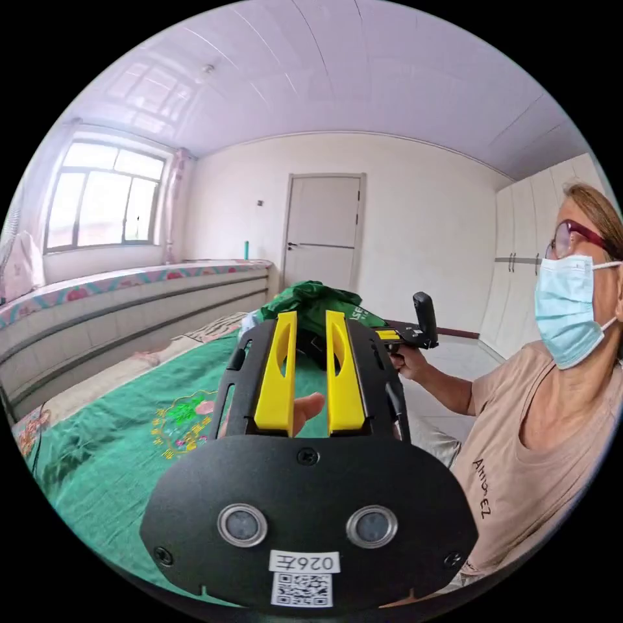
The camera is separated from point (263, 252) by 3.020 meters.
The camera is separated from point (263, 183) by 2.649 meters.
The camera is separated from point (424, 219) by 2.104 meters.
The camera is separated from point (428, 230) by 2.122 meters.
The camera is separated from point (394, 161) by 1.972 meters.
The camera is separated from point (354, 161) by 2.168 meters.
